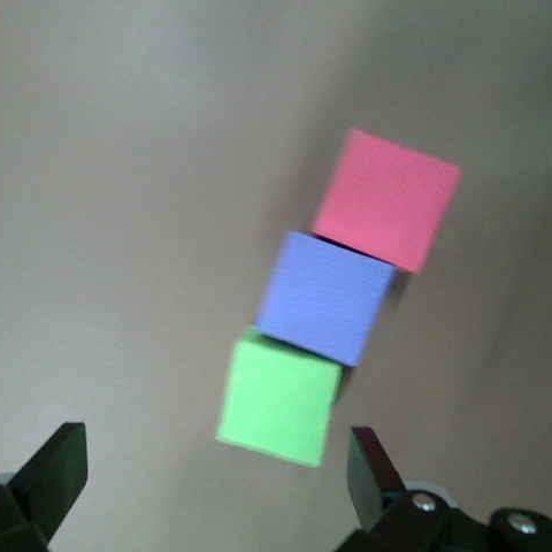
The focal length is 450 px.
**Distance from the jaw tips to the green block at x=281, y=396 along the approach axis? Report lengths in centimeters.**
8.9 centimeters

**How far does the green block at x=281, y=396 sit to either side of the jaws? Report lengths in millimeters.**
Right: 30 millimeters

